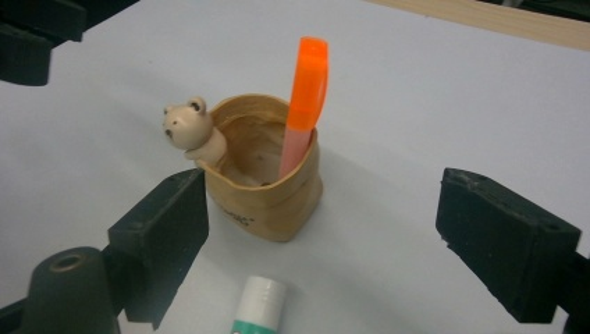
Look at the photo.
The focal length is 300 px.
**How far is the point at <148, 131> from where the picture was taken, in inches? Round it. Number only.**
12

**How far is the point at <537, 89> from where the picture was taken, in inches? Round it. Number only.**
11

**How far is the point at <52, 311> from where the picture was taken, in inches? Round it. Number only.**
2

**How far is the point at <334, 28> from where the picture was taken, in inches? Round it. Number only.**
14

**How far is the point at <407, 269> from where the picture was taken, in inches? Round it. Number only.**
8

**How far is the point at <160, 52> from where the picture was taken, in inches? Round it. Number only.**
15

